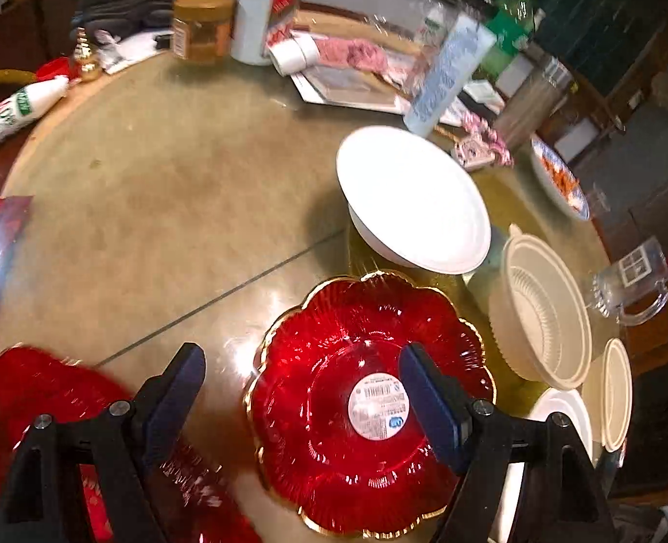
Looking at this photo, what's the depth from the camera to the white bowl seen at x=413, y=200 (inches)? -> Around 8.8 in.
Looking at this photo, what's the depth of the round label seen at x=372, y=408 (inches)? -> Around 6.7 in.
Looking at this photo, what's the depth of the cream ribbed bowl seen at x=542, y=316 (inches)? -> Around 10.2 in.
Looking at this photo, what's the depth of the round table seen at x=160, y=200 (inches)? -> Around 8.3 in.
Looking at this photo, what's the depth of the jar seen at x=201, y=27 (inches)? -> Around 8.6 in.
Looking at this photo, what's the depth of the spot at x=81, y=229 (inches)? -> Around 6.9 in.
